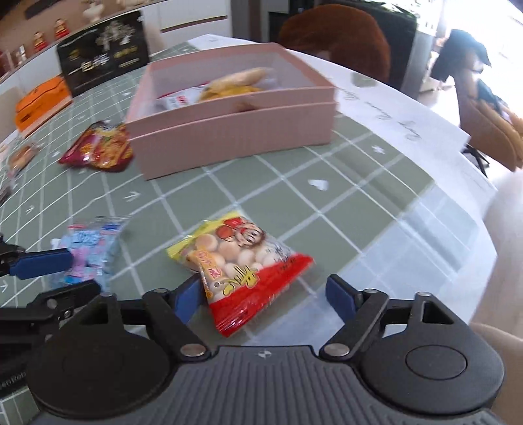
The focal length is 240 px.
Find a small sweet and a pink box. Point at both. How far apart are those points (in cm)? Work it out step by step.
Small sweet: pixel (229, 250), depth: about 13.4 cm
Pink box: pixel (204, 133), depth: about 20.4 cm
Difference in the image plane: about 10.0 cm
Depth difference = 20.4 - 13.4 = 7.0 cm
Total distance = sqrt(difference in the image plane^2 + depth difference^2) = sqrt(10.0^2 + 7.0^2) = 12.2 cm
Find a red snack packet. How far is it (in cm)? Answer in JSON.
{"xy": [244, 267], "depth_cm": 12.9}
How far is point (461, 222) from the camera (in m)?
0.19
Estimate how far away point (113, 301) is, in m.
0.08
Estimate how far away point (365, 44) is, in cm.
67.5
